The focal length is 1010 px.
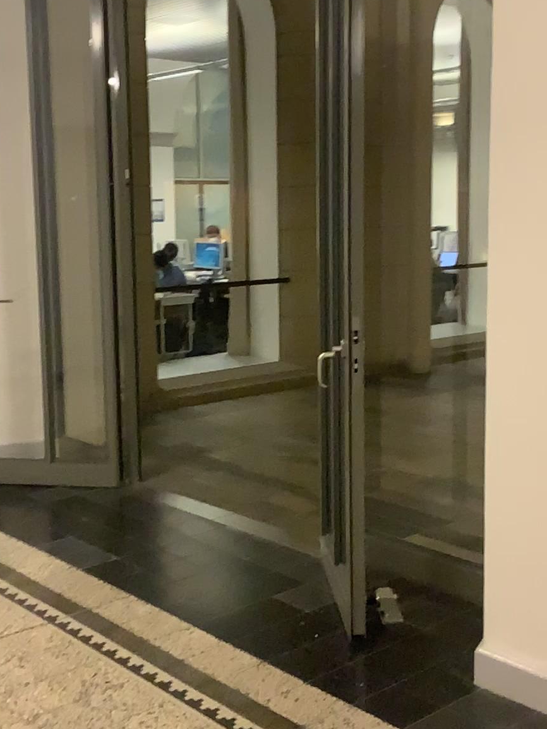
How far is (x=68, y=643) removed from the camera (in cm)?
360

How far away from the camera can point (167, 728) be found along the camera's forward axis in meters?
3.02

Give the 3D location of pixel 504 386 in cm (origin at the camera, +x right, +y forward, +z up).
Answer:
(72, 317, -7)

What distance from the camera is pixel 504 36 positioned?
3017mm

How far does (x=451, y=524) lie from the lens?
14.6ft

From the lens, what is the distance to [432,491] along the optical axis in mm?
4798

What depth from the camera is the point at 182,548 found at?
4.58 meters

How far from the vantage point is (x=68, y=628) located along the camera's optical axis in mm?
3724

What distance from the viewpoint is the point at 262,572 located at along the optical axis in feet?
14.0

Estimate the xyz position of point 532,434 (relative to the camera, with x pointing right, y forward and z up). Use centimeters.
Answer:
(79, 312, -21)

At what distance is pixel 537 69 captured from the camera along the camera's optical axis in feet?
9.65

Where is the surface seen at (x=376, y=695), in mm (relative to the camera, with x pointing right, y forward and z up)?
(319, 3213, -1032)
